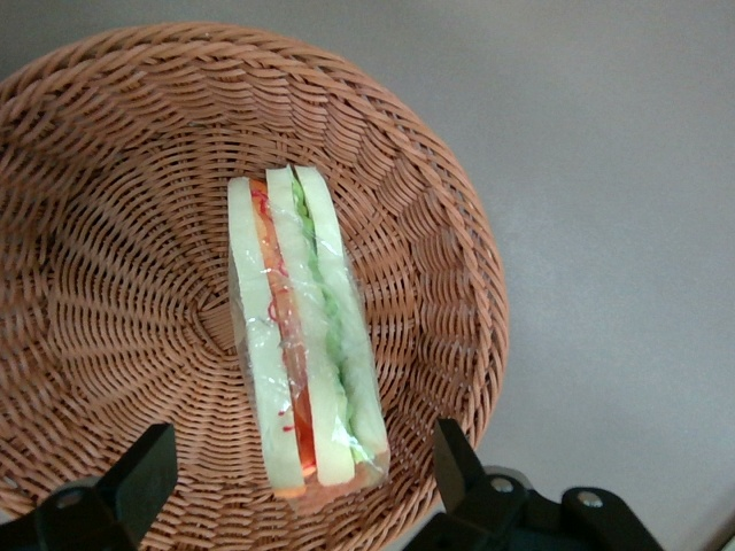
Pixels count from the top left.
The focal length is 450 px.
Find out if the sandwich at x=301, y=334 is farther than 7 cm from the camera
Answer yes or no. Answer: Yes
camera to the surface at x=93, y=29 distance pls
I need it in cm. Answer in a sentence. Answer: The surface at x=93, y=29 has a depth from the camera of 23.8 cm.
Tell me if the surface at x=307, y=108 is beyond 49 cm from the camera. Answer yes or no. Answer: No
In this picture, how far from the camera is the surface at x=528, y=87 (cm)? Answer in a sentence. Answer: Seen from the camera, the surface at x=528, y=87 lies at a depth of 25.6 cm.
